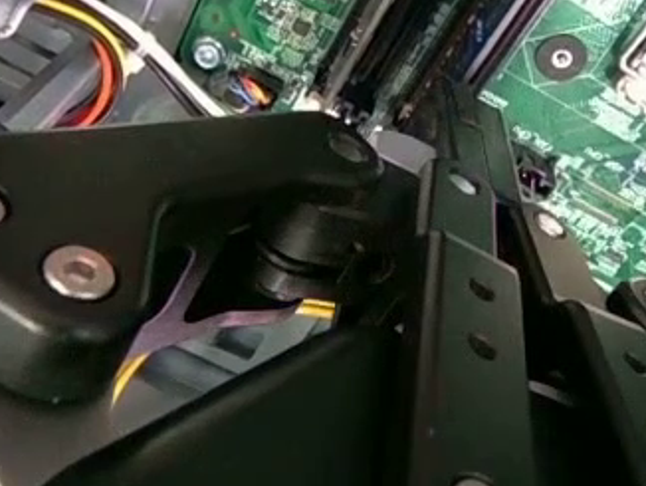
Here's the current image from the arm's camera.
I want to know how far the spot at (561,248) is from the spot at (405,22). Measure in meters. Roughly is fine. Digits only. 0.07
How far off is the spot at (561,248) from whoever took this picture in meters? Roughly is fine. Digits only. 0.13
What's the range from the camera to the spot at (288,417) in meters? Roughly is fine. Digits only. 0.08
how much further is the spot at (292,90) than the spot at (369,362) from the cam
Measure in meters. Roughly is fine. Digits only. 0.11
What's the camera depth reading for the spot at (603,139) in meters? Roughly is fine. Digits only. 0.19
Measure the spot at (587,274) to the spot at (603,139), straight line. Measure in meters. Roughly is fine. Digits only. 0.08
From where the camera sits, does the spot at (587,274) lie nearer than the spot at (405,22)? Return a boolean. true
